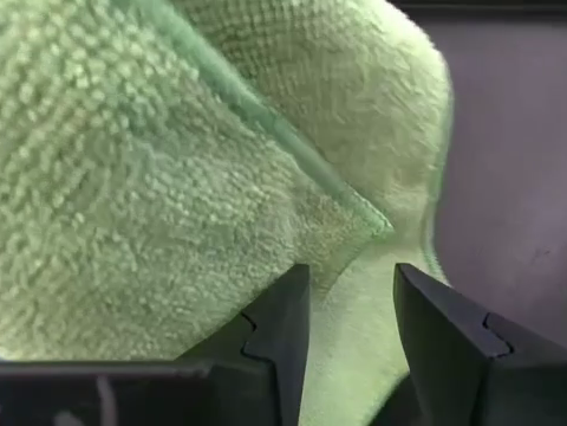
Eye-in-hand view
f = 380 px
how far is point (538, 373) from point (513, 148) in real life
25.5 centimetres

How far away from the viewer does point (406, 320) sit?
9.1 centimetres

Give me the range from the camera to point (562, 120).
25.0 centimetres

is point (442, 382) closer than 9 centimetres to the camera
yes

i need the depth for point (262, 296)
8.3 centimetres

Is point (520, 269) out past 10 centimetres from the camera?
yes

